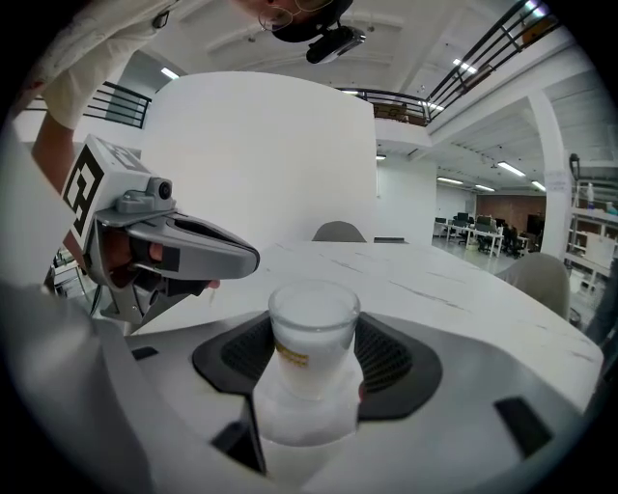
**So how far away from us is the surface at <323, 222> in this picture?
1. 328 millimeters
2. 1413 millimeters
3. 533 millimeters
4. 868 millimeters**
2. 1413 millimeters

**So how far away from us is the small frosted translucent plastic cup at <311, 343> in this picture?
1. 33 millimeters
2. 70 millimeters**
2. 70 millimeters

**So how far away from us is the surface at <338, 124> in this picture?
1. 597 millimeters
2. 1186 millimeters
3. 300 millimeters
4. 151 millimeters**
2. 1186 millimeters

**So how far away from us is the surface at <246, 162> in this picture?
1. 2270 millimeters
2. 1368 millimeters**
2. 1368 millimeters

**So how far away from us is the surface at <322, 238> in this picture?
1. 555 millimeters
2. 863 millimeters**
2. 863 millimeters

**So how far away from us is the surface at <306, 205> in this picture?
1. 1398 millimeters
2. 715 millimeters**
1. 1398 millimeters

